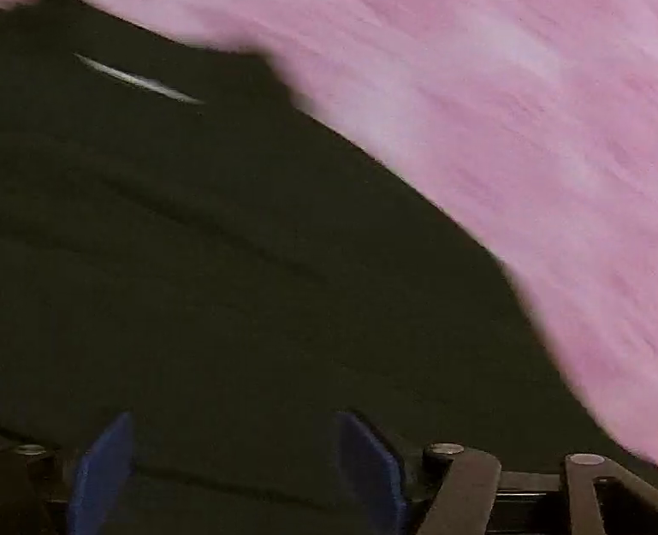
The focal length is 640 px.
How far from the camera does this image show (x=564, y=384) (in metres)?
0.33

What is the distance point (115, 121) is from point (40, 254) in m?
0.09

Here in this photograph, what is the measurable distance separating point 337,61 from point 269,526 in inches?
10.74

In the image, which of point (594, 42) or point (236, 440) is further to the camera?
point (594, 42)

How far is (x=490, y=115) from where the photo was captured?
15.27 inches

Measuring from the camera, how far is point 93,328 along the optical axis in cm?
29.3

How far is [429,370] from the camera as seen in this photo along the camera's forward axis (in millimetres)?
314

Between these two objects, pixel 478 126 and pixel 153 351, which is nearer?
pixel 153 351

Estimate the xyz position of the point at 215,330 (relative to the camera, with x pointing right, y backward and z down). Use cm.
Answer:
(-5.4, -30.3, 3.1)

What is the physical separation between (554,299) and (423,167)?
107 mm

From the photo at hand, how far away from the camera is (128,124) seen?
339 millimetres

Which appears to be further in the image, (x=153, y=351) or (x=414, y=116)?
(x=414, y=116)

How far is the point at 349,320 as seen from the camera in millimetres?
316

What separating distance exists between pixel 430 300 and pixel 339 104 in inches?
5.15

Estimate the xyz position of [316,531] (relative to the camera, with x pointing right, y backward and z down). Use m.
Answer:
(-0.003, -0.275, 0.120)

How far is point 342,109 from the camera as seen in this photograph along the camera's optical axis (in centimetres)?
37.2

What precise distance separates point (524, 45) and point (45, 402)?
1.237 feet

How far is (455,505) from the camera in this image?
0.09 meters

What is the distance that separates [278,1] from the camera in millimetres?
398

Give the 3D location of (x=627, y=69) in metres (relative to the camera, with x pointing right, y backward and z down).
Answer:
(0.228, -0.427, -0.146)
